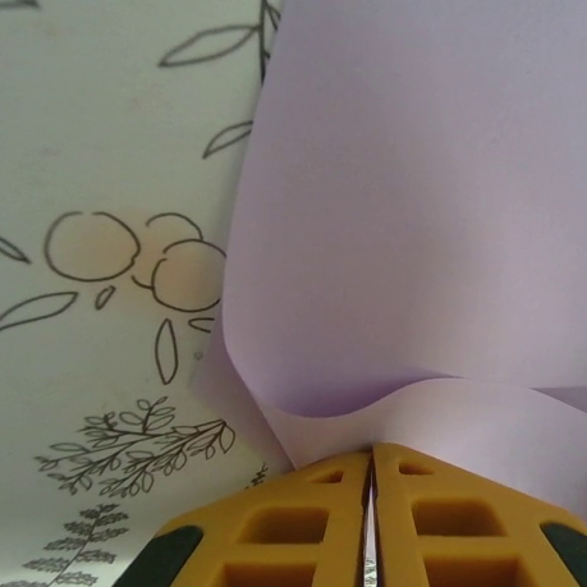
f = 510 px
> Which side of the fingers is the paper at <493, 206> on, and how far over? (Unit: centimeters)
Right: 1.7 cm.
> Tell me the up/down offset of the paper at <493, 206> relative to the end effector's line of sight in the wrist image. (Unit: centimeters)
Up: 5.1 cm.
